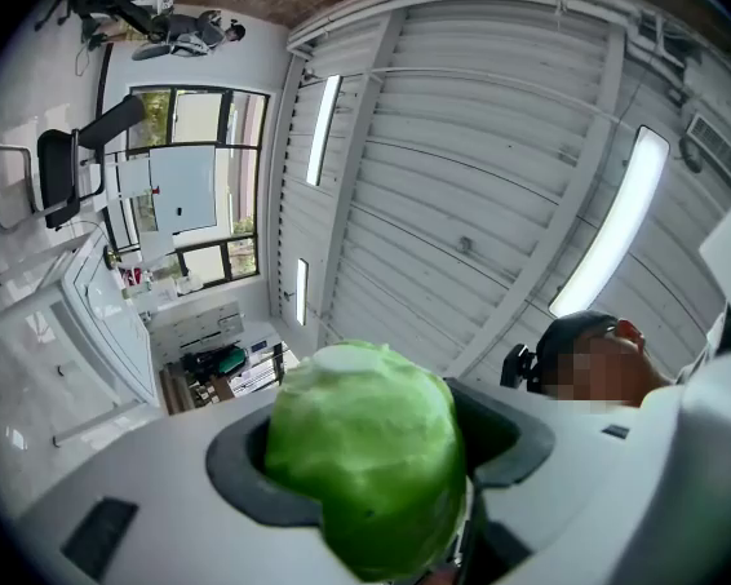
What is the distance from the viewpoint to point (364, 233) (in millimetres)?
2139

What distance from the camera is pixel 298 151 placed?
2569 millimetres

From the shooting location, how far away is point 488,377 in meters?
1.62

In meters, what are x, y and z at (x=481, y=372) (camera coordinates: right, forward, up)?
(1.132, 1.667, -0.802)

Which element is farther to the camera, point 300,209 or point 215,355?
point 215,355

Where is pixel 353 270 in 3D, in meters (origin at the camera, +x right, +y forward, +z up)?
(-0.156, 2.452, 0.278)

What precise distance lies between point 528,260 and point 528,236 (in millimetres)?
172

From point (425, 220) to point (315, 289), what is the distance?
2.18 metres

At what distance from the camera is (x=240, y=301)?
394.9 cm

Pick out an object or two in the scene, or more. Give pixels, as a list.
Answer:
- cabbage (367, 456)

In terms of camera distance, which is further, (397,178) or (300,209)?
(300,209)

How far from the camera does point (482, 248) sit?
1.36m

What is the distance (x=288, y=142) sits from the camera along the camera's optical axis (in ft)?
8.85

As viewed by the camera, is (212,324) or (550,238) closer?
(550,238)

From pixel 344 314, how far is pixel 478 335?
6.129 ft

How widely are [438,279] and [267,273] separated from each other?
3.74 meters

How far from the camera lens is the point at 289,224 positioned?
3.26 m

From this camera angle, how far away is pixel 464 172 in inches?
49.63
